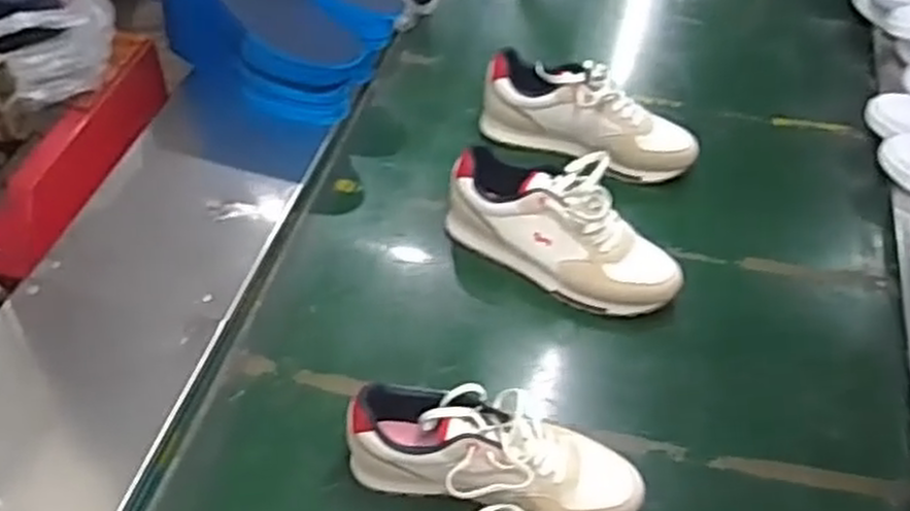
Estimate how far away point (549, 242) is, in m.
0.938
